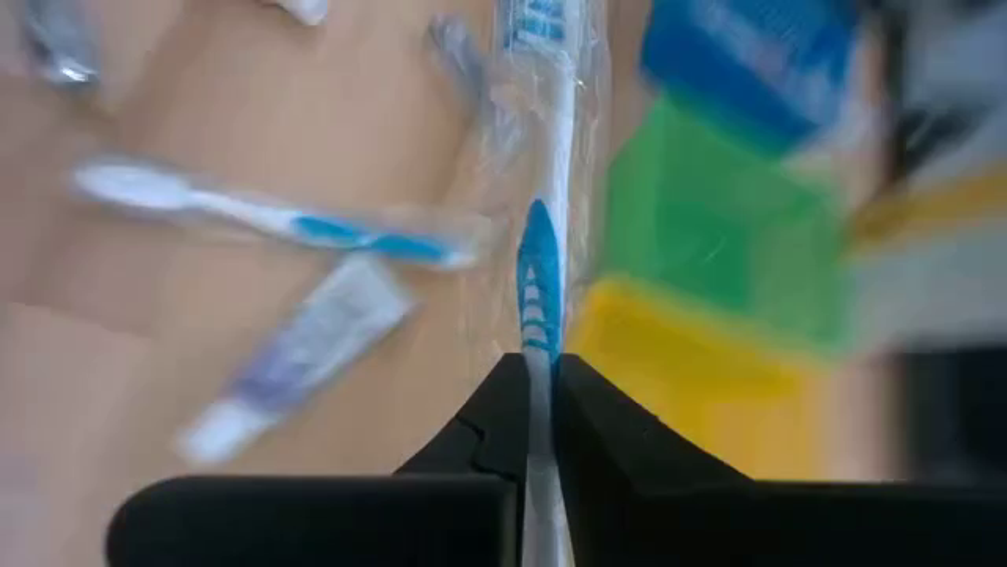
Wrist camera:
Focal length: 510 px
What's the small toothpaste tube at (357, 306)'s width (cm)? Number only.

3

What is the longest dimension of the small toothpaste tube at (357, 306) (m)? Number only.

0.10

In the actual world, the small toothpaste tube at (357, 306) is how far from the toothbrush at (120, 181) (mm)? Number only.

100

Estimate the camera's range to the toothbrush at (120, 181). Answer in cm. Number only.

19

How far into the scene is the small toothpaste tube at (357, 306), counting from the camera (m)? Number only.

0.23

